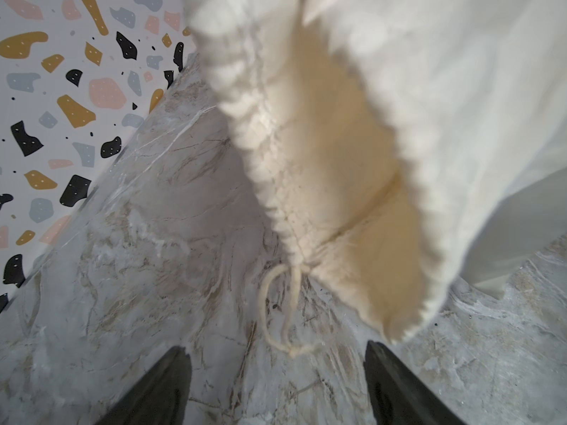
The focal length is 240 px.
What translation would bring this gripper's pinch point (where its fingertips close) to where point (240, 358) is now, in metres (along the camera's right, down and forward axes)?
(-0.042, 0.088, 0.147)

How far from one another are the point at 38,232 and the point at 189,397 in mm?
367

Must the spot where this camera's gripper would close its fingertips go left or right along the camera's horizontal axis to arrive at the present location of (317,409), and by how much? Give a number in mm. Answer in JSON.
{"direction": "right", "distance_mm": 32}

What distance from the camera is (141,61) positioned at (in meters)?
0.47

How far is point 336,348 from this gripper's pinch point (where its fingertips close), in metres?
0.16

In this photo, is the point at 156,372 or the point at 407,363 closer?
the point at 156,372

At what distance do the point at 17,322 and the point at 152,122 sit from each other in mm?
356

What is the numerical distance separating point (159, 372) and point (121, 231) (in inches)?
13.53

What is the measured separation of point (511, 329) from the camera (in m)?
0.21

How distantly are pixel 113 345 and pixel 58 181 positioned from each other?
28.5 cm

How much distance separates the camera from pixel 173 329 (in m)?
0.27

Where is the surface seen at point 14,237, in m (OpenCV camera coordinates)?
(-0.411, 0.036, 0.352)

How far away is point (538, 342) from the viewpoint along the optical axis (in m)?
0.20

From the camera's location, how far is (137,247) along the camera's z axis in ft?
1.08

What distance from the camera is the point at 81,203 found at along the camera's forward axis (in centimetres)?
42.1

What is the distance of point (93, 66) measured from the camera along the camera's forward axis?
40.1 centimetres

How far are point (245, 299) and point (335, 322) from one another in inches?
3.95

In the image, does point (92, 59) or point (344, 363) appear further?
point (92, 59)

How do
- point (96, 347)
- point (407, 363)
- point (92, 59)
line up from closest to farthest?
point (407, 363) → point (96, 347) → point (92, 59)

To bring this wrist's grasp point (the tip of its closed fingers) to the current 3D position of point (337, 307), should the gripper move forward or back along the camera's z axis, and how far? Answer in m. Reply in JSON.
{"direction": "forward", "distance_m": 0.149}

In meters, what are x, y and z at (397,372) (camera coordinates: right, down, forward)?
(0.035, 0.047, 0.074)

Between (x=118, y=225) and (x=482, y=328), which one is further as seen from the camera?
(x=118, y=225)

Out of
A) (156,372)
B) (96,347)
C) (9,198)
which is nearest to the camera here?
(156,372)

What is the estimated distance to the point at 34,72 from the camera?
342mm

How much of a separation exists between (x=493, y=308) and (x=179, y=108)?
523 mm

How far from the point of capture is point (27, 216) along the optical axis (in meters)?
0.36

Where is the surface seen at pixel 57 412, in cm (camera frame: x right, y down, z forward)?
(-25.6, 21.2, 25.5)
